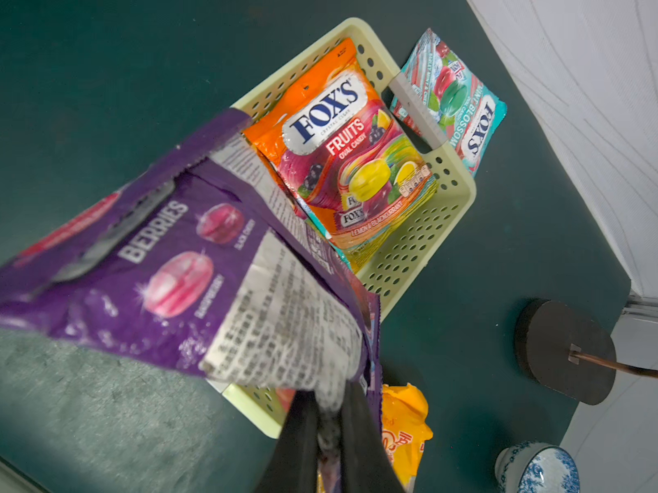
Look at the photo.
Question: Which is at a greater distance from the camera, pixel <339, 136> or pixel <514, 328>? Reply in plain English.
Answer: Pixel <514, 328>, by depth.

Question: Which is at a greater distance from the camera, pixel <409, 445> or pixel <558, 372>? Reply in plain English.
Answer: Pixel <558, 372>, by depth.

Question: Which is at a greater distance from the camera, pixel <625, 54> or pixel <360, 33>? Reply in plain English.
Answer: Pixel <625, 54>, by depth.

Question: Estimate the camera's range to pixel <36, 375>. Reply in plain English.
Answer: Maybe 23.2cm.

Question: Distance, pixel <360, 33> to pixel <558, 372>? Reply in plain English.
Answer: It's about 52.2cm.

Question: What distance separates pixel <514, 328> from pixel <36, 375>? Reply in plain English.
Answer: approx 57.3cm

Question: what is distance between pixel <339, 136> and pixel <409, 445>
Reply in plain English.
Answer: About 30.7cm, straight-line.

